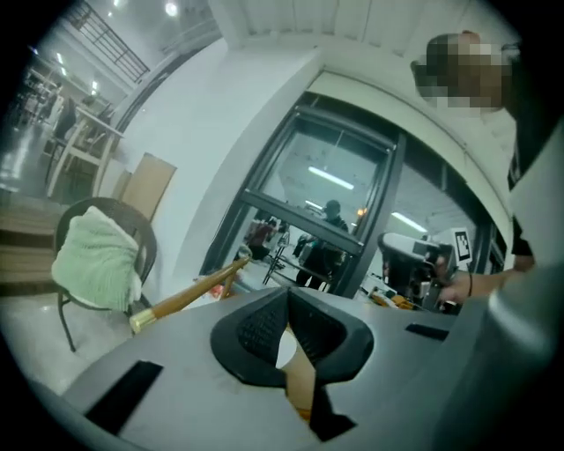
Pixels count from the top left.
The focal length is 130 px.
Of the two, the point at (359, 211) and the point at (382, 221), which one is farther back?
Answer: The point at (359, 211)
Am I right that the point at (227, 268) is closer to the camera than the point at (363, 137), or not? (yes/no)
Answer: Yes
What depth does the camera see the point at (319, 236) at? Use centimetres.
Answer: 79.3 cm
How far would I have to move to get from the point at (382, 221) to the point at (223, 215) in a straight line? Use centimetres.
Answer: 102.0 cm
How far back from the lens is the point at (204, 157)? Use centimetres.
Answer: 63.3 cm
